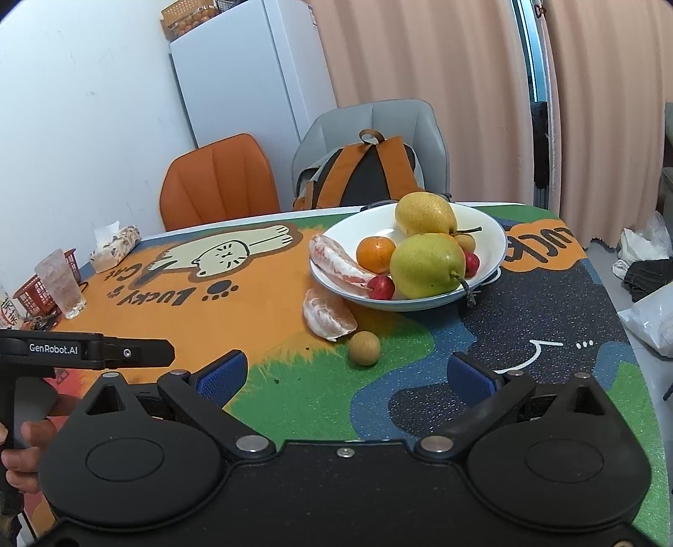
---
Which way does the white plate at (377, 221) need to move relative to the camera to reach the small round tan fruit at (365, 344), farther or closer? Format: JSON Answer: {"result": "closer"}
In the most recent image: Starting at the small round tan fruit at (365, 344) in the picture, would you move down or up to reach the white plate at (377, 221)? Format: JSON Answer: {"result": "up"}
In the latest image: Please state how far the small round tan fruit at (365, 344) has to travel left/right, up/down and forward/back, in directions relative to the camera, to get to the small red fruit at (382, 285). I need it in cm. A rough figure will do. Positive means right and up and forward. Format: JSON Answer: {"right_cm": 2, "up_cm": 4, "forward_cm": 4}
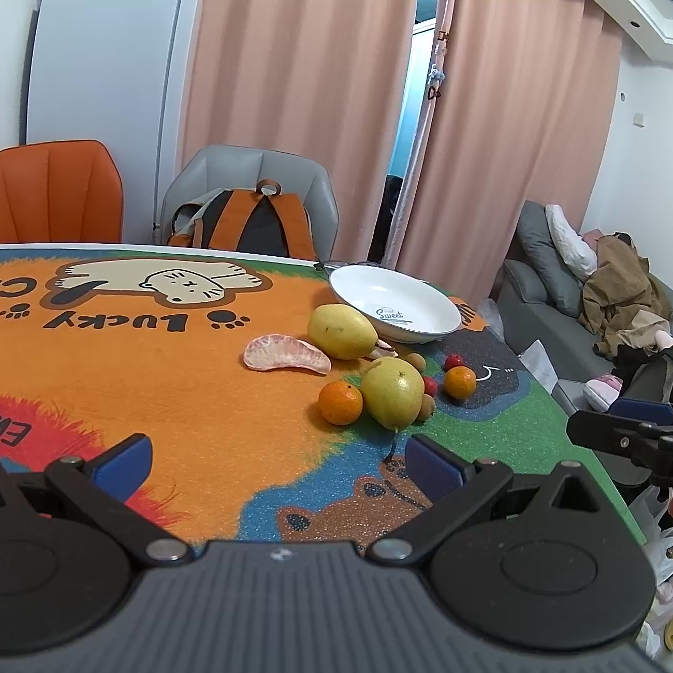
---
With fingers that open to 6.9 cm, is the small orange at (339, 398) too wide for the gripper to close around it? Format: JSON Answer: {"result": false}
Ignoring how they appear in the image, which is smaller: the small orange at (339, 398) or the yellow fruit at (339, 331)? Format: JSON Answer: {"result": "small orange"}
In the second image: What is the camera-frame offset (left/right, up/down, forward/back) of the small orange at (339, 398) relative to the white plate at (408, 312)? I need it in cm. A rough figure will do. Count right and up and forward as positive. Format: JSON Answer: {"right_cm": -15, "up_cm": -10, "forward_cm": -24}
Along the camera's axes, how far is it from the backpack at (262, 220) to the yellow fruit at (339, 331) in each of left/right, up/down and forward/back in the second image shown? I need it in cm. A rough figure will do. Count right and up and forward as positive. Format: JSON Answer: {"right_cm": 11, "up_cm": -29, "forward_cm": -50}
